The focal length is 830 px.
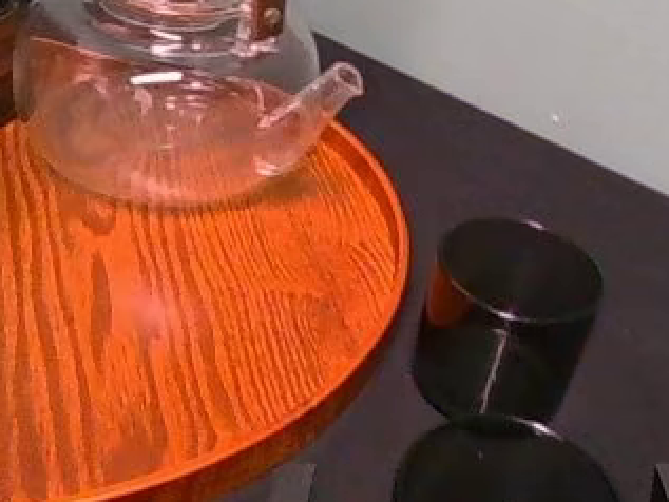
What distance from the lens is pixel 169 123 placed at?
1.236ft

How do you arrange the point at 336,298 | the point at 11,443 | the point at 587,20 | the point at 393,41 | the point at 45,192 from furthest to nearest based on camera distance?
the point at 393,41
the point at 587,20
the point at 45,192
the point at 336,298
the point at 11,443

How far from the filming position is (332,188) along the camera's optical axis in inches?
17.45

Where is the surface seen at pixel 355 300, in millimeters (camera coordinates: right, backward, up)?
(10, -370, -22)

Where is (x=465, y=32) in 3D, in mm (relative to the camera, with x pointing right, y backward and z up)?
(89, -556, 148)

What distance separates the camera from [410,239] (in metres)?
0.420

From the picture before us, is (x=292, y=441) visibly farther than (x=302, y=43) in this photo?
No

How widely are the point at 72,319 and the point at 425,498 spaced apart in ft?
0.535

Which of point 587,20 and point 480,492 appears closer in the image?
point 480,492

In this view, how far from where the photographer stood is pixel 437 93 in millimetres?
570

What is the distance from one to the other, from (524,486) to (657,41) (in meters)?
0.325

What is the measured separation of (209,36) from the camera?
1.233ft

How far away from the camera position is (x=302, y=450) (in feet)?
1.002

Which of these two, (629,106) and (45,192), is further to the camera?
(629,106)

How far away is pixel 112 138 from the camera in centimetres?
38.1

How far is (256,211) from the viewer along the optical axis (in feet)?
1.365

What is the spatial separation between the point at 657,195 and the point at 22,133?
36.0 cm

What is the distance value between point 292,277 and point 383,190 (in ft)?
0.252

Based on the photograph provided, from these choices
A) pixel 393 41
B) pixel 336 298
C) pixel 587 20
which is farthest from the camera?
pixel 393 41

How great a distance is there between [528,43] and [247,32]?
0.228 m

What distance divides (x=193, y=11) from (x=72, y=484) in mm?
202

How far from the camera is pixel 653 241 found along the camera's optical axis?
1.470 feet

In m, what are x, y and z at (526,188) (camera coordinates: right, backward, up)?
(0.113, -0.479, 0.037)
